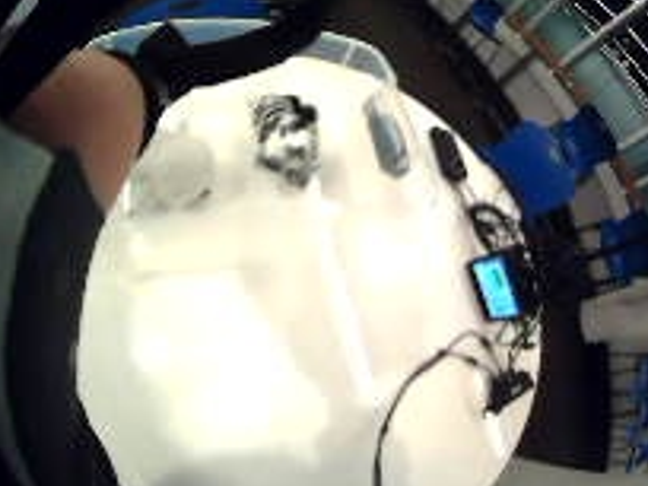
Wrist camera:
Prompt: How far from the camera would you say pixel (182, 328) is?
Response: 28.8 centimeters

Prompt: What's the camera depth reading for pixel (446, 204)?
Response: 47.2 centimeters

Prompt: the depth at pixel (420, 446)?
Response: 31.2 centimeters

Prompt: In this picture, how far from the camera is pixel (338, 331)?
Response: 34.3 centimeters

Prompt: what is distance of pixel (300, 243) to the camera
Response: 36.6 centimeters

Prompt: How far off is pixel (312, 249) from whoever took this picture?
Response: 36.8 centimeters

